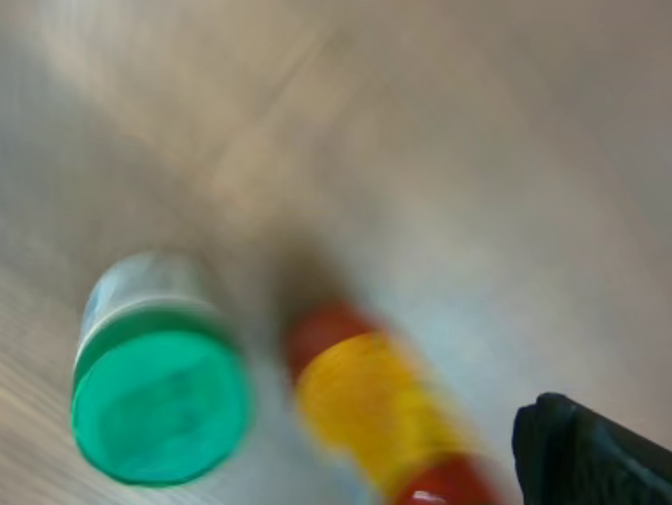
> need width of the green cap near [161, 392]
Give it in centimeters. Answer in JSON.
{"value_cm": 6.3}
> Camera-to-green cap near [161, 392] range, in centimeters? Answer in JSON.
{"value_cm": 20.9}
